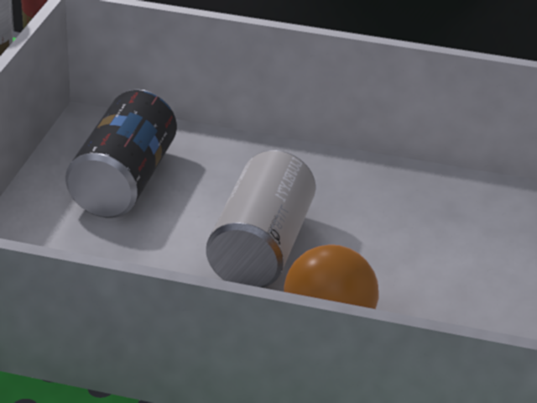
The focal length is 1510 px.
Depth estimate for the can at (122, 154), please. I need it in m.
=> 1.30 metres
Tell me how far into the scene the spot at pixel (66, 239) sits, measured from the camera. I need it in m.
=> 1.30 metres
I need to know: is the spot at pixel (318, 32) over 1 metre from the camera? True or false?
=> True
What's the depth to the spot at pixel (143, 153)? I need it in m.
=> 1.32 metres
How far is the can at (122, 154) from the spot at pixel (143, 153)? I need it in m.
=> 0.03 metres
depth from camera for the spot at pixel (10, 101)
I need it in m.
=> 1.34 metres
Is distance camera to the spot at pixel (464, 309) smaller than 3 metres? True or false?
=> True
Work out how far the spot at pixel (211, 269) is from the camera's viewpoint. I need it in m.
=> 1.27 metres
